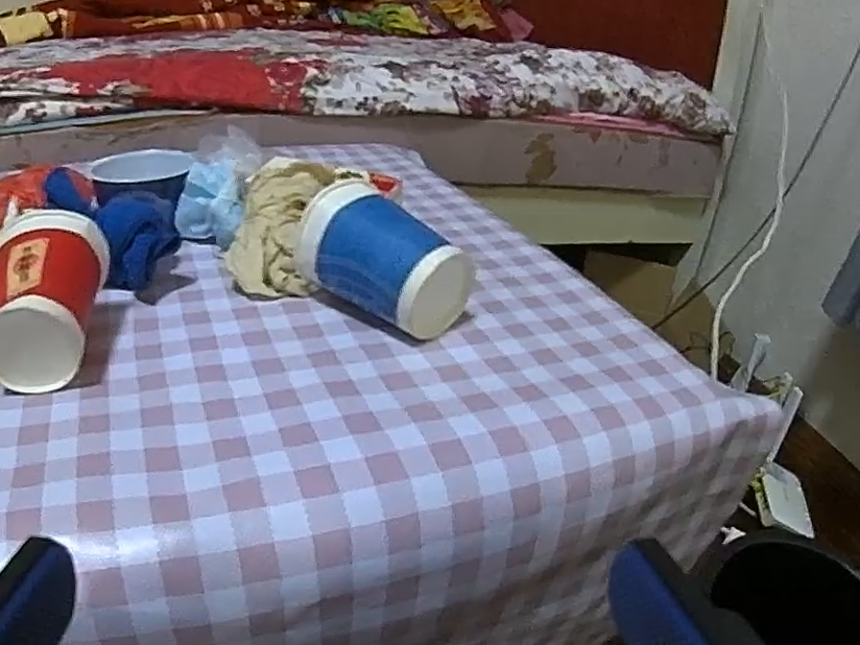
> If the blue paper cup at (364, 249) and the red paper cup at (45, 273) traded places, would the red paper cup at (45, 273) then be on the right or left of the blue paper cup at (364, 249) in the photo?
Right.
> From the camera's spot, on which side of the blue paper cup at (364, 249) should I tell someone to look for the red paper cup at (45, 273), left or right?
Left.
